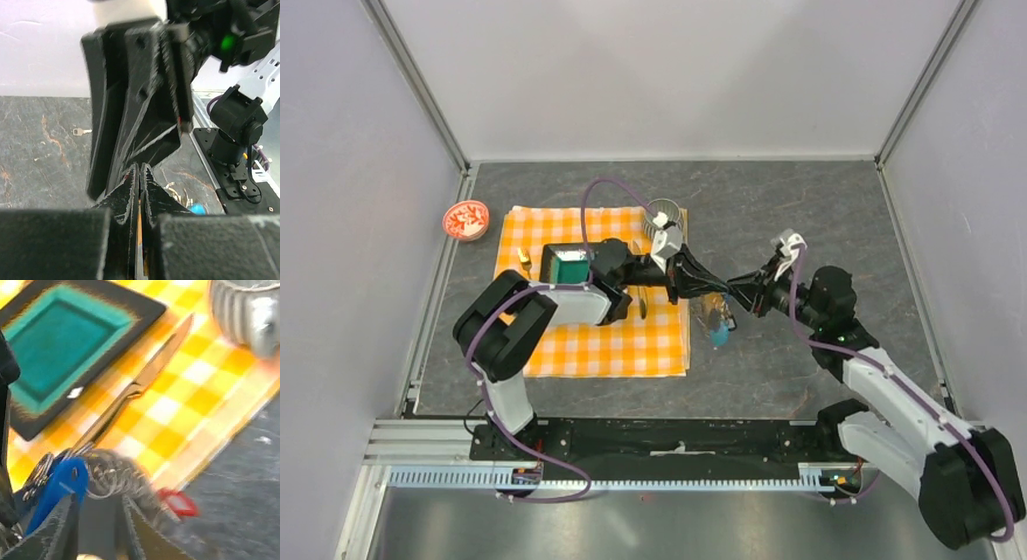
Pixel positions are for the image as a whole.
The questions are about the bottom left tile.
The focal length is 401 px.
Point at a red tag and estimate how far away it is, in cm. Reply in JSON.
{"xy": [180, 503], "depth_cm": 32.6}
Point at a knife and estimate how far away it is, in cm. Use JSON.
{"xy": [134, 391], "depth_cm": 40.0}
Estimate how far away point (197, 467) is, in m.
0.336
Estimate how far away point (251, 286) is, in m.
0.372
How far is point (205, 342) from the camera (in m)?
0.401
